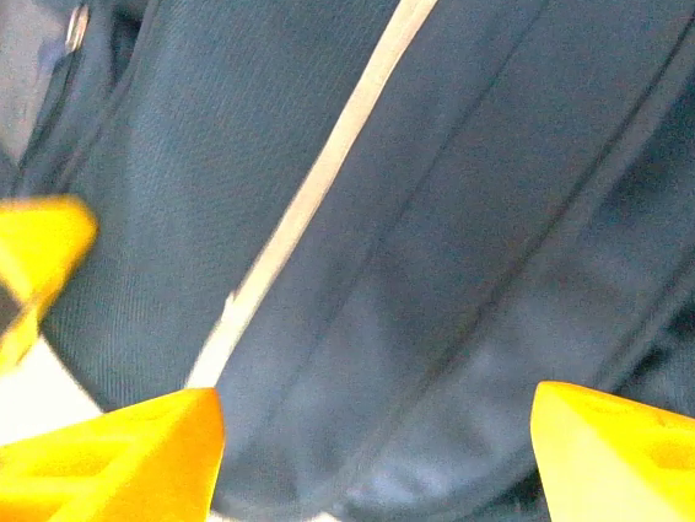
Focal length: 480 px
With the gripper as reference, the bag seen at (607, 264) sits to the right.
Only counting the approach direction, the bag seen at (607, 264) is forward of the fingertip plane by 4.2 centimetres.
